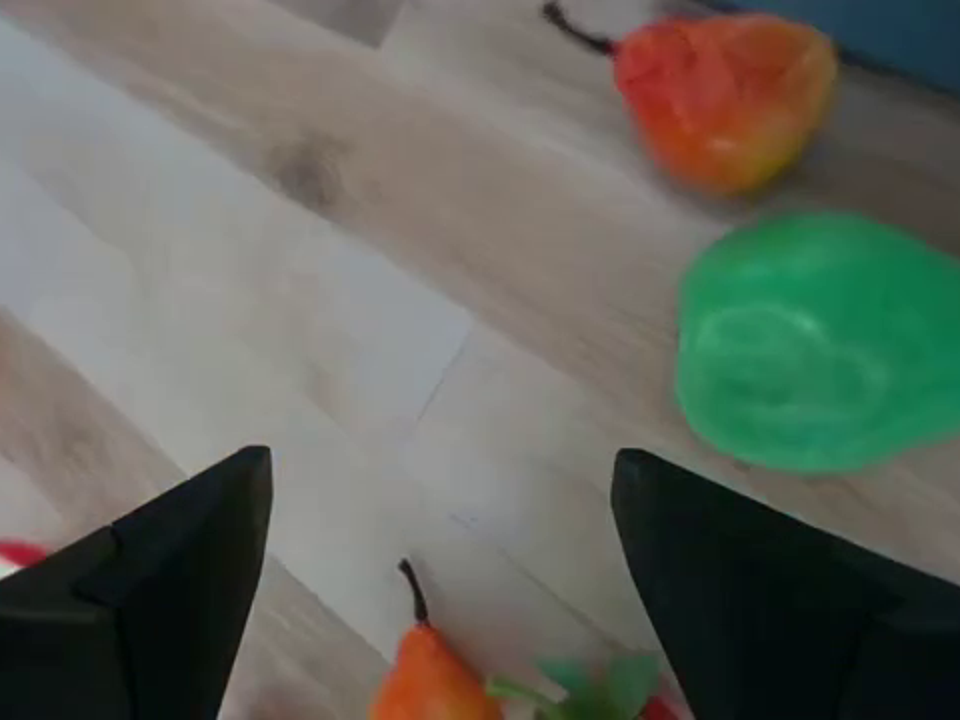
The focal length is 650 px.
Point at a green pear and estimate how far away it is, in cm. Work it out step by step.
Position in the image: (833, 339)
Edges: (848, 215), (848, 473)
Size in pixels = 473 - 215 = 258 px
Actual size: about 4.5 cm
Depth = focal length * actual size / size in pixels = 650 * 4.5 / 258 = 11.3 cm
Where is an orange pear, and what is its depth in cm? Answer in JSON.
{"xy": [423, 681], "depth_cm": 14.7}
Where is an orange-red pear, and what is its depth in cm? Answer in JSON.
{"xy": [723, 91], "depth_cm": 10.9}
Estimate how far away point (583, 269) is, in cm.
14.4
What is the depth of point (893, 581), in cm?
6.3
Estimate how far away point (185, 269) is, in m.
0.195
